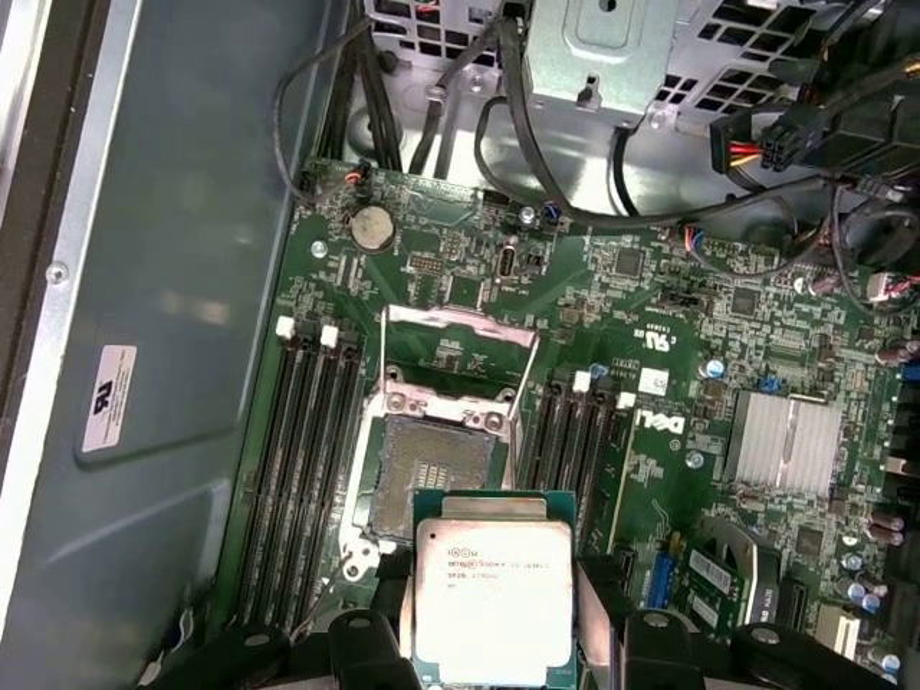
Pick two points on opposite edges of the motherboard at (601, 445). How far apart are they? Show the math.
True span ≈ 30.2 cm
Edges: (255, 392), (880, 488)
Apparent span = sqrt((880 - 255)^2 + (488 - 392)^2) = 632 px
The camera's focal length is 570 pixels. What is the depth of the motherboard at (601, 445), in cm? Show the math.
Depth = focal length * true span / apparent span = 570 * 30.2 / 632 = 27.2 cm
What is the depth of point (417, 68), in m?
0.291
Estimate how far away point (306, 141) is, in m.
0.273
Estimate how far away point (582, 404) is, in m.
0.263
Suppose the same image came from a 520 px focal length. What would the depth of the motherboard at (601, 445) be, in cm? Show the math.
Depth = focal length * true span / apparent span = 520 * 30.2 / 632 = 24.8 cm
